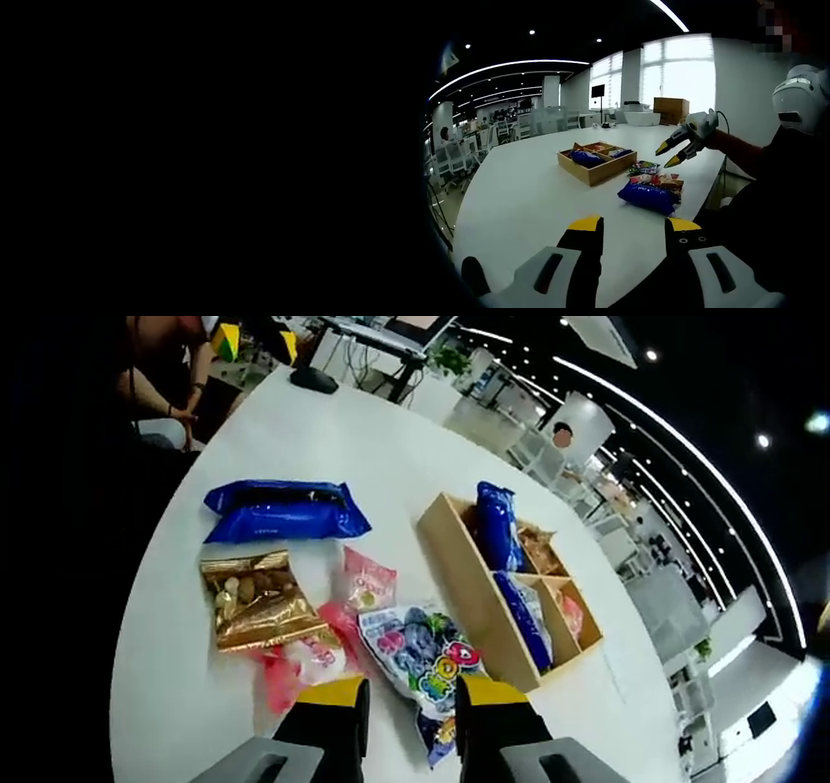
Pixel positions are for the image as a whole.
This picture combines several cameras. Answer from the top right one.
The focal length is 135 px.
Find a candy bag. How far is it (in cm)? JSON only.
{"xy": [643, 169], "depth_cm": 38.3}
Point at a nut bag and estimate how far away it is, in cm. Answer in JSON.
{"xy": [673, 185], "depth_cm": 31.6}
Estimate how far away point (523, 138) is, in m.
2.100
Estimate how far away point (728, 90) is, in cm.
163.7
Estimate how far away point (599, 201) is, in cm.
27.4
